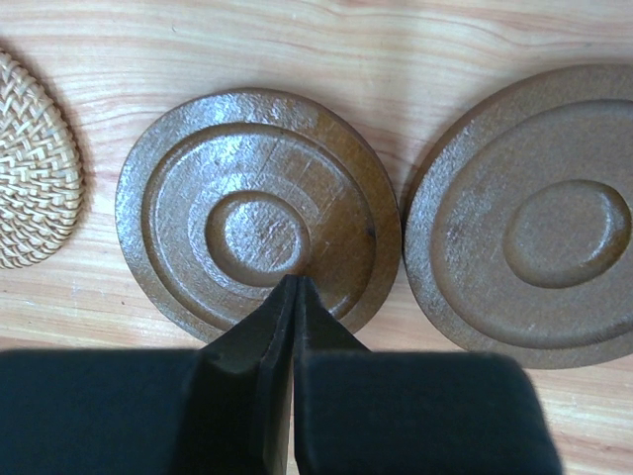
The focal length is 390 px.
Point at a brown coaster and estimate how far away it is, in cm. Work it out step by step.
Location: (249, 187)
Edge pixels: (117, 222), (394, 203)
Span in the image = sqrt((394 - 117)**2 + (222 - 203)**2) = 278 px
Actual span ~ 10.4 cm
Depth = focal length * actual span / span in the image = 390 * 10.4 / 278 = 14.6 cm
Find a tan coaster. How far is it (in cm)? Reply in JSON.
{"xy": [41, 167], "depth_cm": 14.7}
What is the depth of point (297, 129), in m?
0.12
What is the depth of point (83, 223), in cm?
16.3
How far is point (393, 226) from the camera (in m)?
0.14
